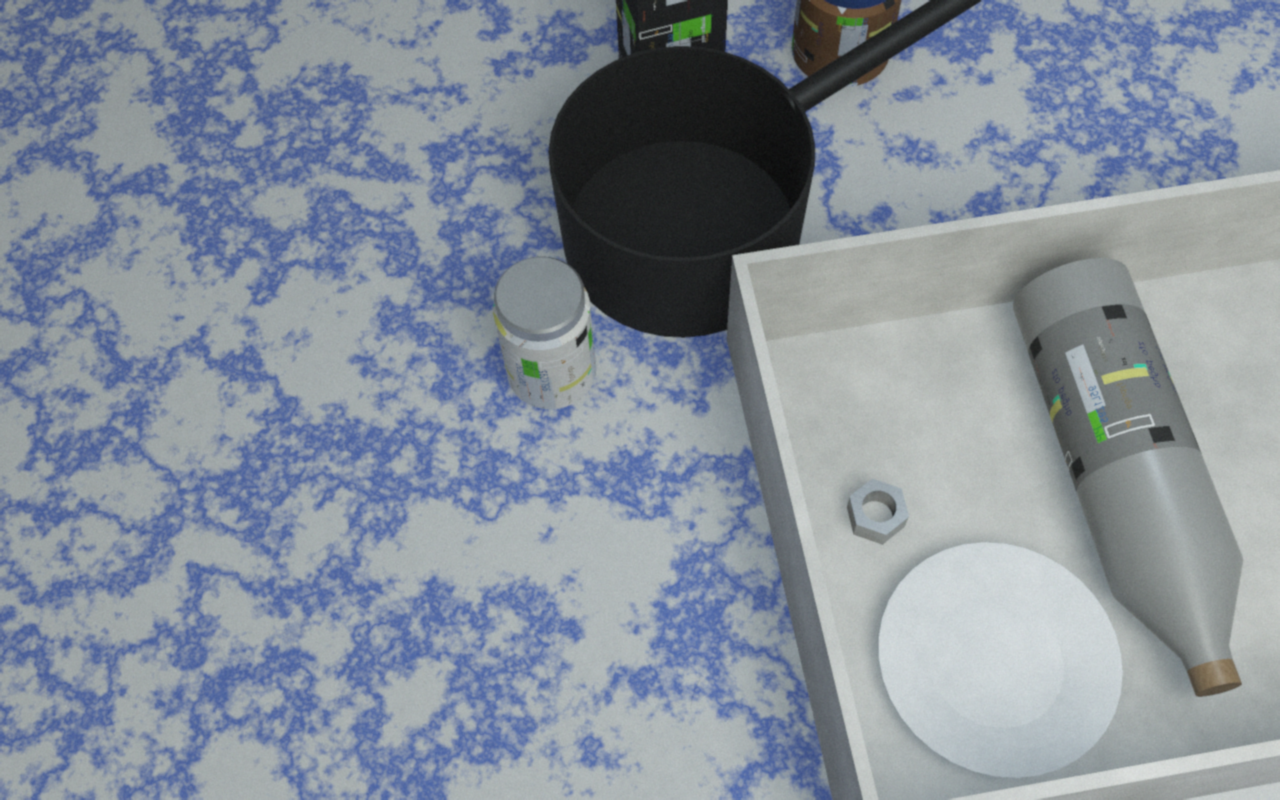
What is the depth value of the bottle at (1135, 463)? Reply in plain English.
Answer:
Depth: 36.0 inches.
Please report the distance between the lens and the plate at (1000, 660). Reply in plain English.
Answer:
Estimated at 36.9 inches.
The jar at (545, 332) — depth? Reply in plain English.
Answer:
It's roughly 36.9 inches from the lens.
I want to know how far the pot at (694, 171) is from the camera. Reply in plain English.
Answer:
Looks like 44.8 inches.
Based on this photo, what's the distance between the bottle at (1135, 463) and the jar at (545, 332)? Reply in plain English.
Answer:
Roughly 16.2 inches.
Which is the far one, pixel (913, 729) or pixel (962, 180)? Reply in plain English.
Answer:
Pixel (962, 180), by depth.
